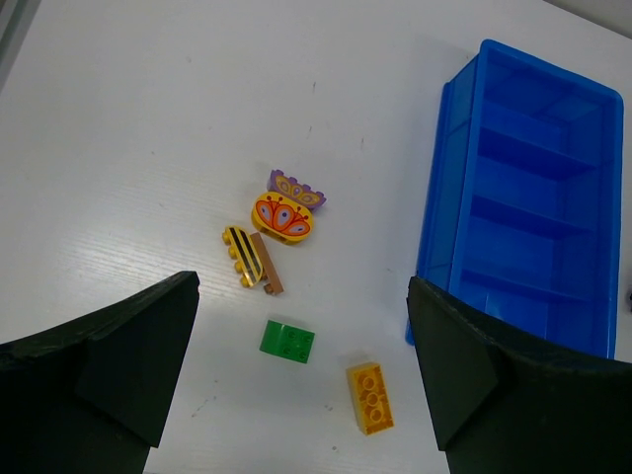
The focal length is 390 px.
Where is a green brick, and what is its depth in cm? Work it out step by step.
Position in the image: (286, 341)
Opposite edges: (264, 335), (310, 349)
Size in pixels = sqrt((310 - 264)^2 + (349 - 335)^2) = 48 px
True size ≈ 4.8 cm
Distance = focal length * true size / size in pixels = 390 * 4.8 / 48 = 39.0 cm
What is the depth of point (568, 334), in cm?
44.1
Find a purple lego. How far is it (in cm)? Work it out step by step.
Position in the image: (286, 187)
Opposite edges: (269, 177), (322, 204)
Size in pixels = sqrt((322 - 269)^2 + (204 - 177)^2) = 59 px
True size ≈ 6.0 cm
Distance = focal length * true size / size in pixels = 390 * 6.0 / 59 = 39.7 cm
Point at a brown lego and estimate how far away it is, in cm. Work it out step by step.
Position in the image: (273, 286)
Opposite edges: (251, 234), (275, 294)
Size in pixels = sqrt((275 - 251)^2 + (294 - 234)^2) = 65 px
True size ≈ 6.3 cm
Distance = focal length * true size / size in pixels = 390 * 6.3 / 65 = 37.8 cm
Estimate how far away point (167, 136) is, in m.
0.406
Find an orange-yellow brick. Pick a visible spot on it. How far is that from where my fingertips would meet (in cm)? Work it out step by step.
Where the fingertips would meet: at (300, 284), depth ≈ 14.9 cm
Orange-yellow brick: at (367, 385), depth ≈ 39.7 cm
Forward = object depth - fingertip depth = 39.7 - 14.9 = 24.8 cm
Right of the fingertips ≈ 5.9 cm
Down from the fingertips ≈ 13.2 cm
Distance = sqrt(forward^2 + right^2 + down^2) = sqrt(24.8^2 + 5.9^2 + 13.2^2) = 28.7 cm
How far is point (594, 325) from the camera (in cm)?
41.2
